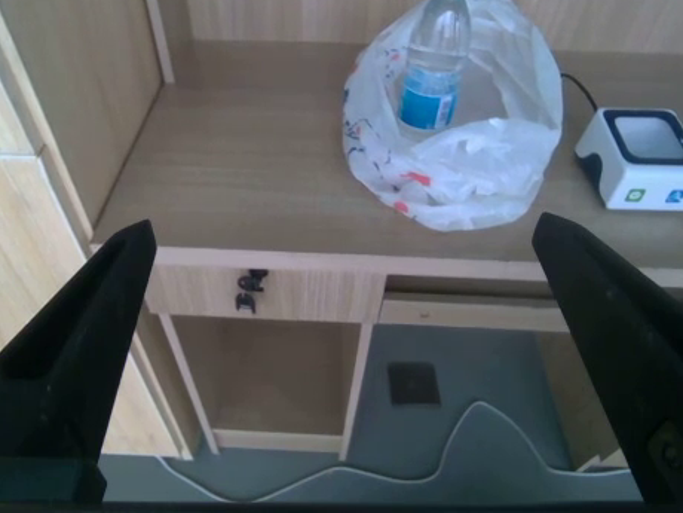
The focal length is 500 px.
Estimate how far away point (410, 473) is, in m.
1.023
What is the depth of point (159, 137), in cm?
62.0
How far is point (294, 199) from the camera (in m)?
0.554
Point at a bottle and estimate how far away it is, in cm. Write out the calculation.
Location: (440, 37)
Edges: (408, 52), (465, 63)
Size in the image = √((465 − 408)² + (63 − 52)²) = 58 px
Real size ≈ 5.9 cm
Depth = focal length × real size ÷ size in the image = 500 × 5.9 ÷ 58 = 50.9 cm
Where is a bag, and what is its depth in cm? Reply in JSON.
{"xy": [461, 179], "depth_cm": 46.9}
